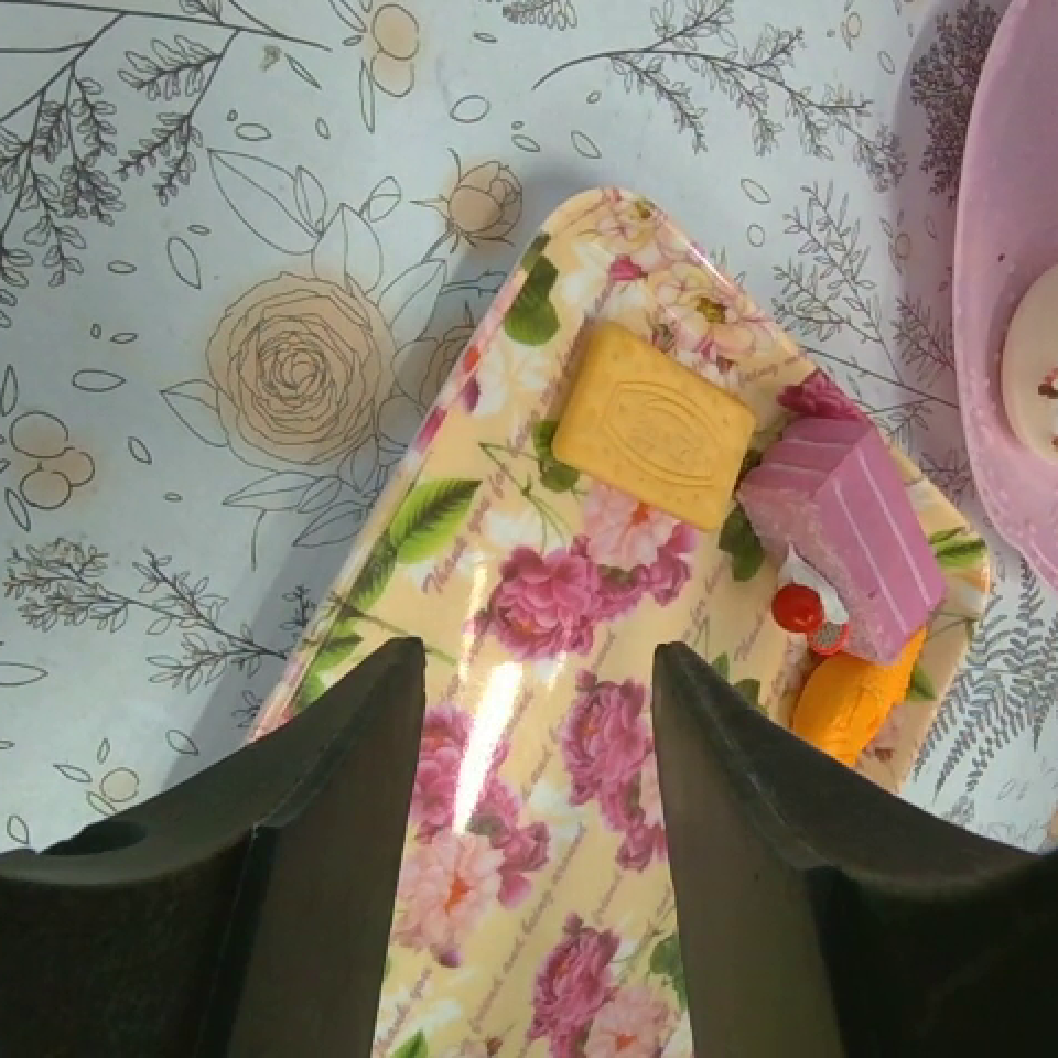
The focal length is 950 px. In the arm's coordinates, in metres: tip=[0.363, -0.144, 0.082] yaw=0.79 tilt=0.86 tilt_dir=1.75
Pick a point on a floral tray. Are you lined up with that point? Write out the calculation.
Floral tray: pixel (505, 567)
Going straight down, the gripper lands at: (361, 570)
Offset right in the image ≈ 0.037 m
Offset up in the image ≈ -0.003 m
Image right, in the arm's axes = (cos(yaw), sin(yaw)) = (cos(0.79), sin(0.79)) = (0.704, 0.710)
Image up, in the arm's axes = (-sin(yaw), cos(yaw)) = (-0.710, 0.704)
Move = offset right * image right + offset up * image up = 0.037 * (0.704, 0.710) + (-0.003) * (-0.710, 0.704) = (0.028, 0.024) m
Target = tip + move = (0.363, -0.144) + (0.028, 0.024) = (0.391, -0.120) m
Distance to move = sqrt(0.028^2 + 0.024^2) = 0.037 m
Lined up (within 0.02 m)? 0.037 >= 0.02, so no
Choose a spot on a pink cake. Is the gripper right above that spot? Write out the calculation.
Pink cake: pixel (825, 497)
Going straight down, the gripper lands at: (361, 570)
Offset right in the image ≈ 0.115 m
Offset up in the image ≈ 0.011 m
Image right, in the arm's axes = (cos(yaw), sin(yaw)) = (cos(0.79), sin(0.79)) = (0.704, 0.710)
Image up, in the arm's axes = (-sin(yaw), cos(yaw)) = (-0.710, 0.704)
Move = offset right * image right + offset up * image up = 0.115 * (0.704, 0.710) + 0.011 * (-0.710, 0.704) = (0.073, 0.089) m
Target = tip + move = (0.363, -0.144) + (0.073, 0.089) = (0.436, -0.055) m
Distance to move = sqrt(0.073^2 + 0.089^2) = 0.115 m
Lined up (within 0.02 m)? 0.115 >= 0.02, so no
